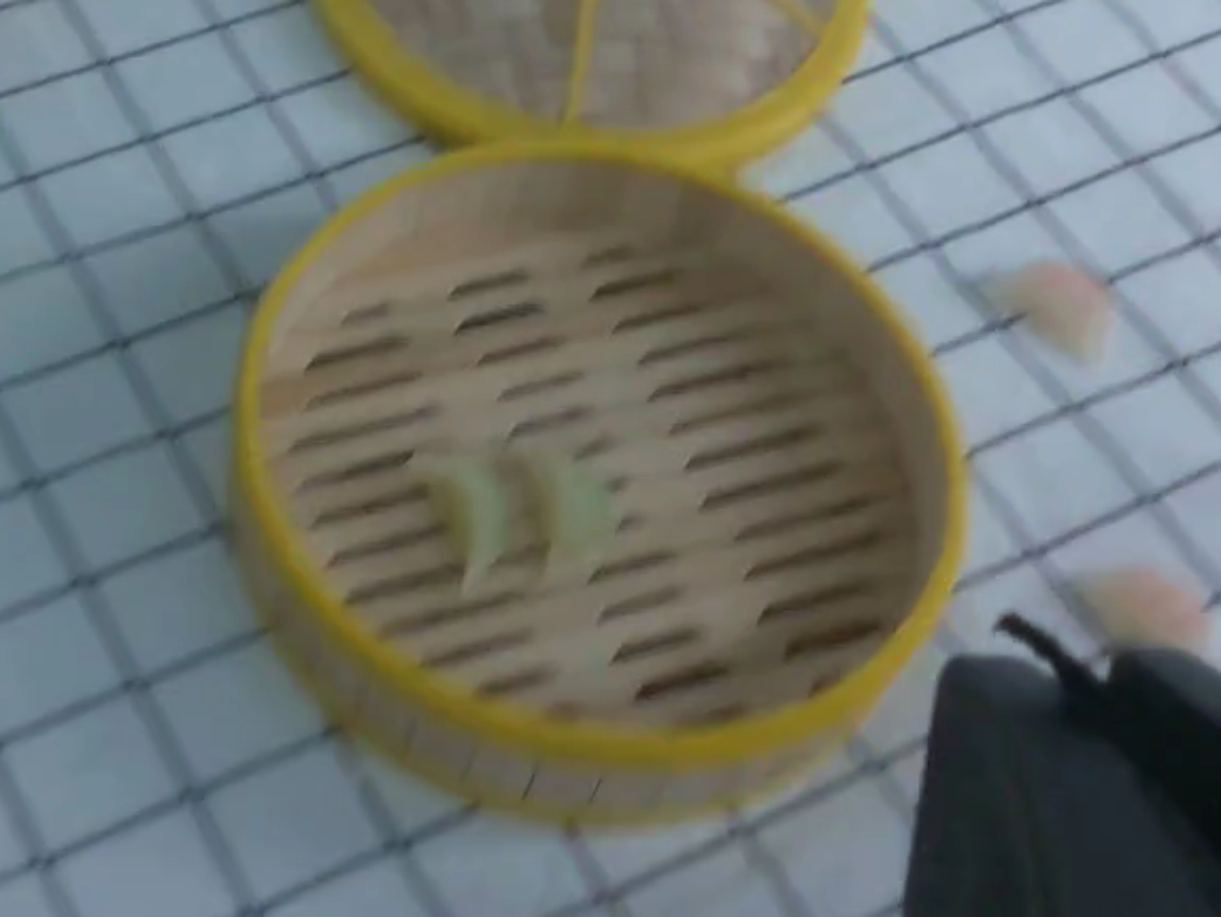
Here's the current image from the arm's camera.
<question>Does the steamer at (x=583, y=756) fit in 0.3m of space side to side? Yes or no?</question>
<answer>Yes</answer>
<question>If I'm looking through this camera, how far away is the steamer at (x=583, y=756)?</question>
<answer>It's 52cm away.</answer>
